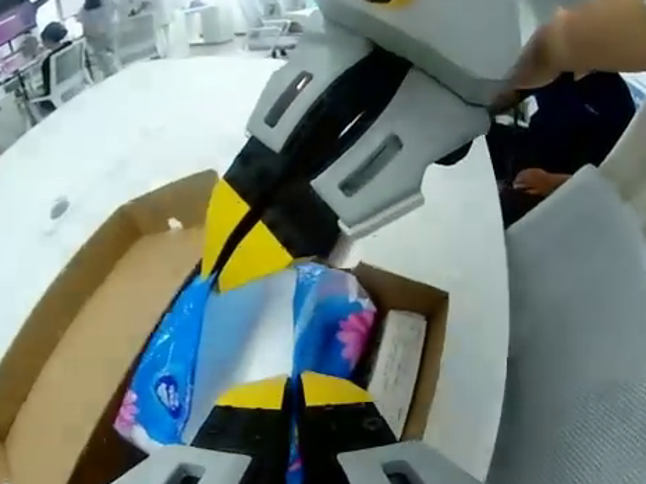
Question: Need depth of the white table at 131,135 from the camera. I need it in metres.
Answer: 0.432m

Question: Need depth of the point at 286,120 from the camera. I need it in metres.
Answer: 0.107m

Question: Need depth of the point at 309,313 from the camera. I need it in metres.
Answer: 0.120m

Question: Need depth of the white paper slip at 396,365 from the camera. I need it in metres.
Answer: 0.162m

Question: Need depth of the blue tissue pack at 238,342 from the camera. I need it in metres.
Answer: 0.119m

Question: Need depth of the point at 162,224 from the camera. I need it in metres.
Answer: 0.240m

